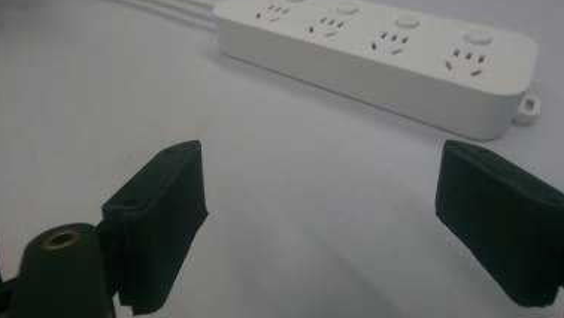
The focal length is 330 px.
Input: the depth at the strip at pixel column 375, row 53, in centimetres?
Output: 18.0 centimetres
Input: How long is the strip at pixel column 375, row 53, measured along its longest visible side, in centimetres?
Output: 18.8 centimetres
